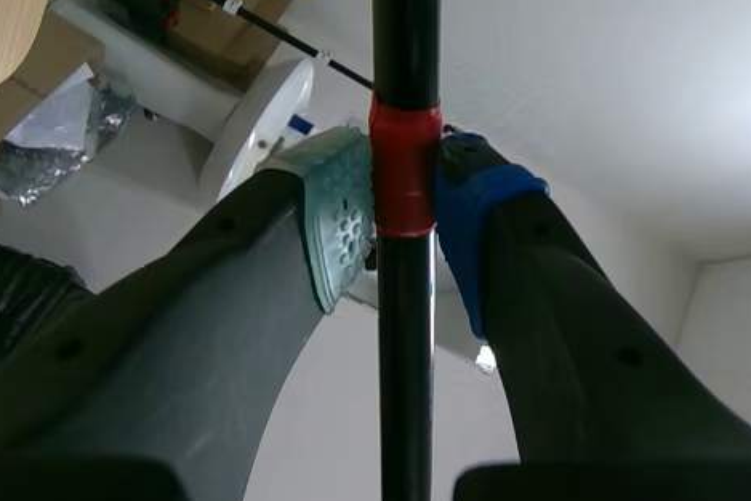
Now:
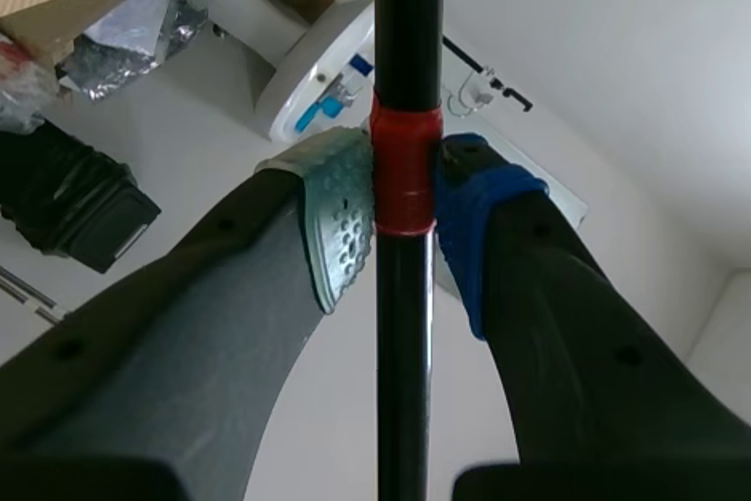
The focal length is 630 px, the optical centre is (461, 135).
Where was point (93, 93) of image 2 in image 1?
[24, 199]
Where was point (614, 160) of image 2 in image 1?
[566, 177]
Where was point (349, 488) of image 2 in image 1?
out of view
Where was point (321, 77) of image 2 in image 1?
[261, 143]
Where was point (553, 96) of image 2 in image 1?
[496, 125]
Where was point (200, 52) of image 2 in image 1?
[133, 138]
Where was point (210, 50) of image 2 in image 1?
[143, 135]
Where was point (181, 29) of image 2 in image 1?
[109, 119]
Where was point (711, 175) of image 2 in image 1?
[660, 175]
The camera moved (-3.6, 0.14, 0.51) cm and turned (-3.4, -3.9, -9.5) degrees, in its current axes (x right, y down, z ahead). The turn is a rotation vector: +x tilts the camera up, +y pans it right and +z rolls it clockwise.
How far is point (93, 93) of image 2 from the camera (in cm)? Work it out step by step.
Same point in image 1: (24, 199)
Lens distortion: too large to triangulate
Depth ≈ 183.7 cm
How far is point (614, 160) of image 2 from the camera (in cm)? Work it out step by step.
Same point in image 1: (566, 177)
Lens distortion: small
Corrected for the turn = (566, 177) rotated by (3.4, 3.9, 9.5) degrees = (605, 161)
Disparity in x = 605 − 614 = -9 px, too small to triangulate
Depth ≈ 253.7 cm
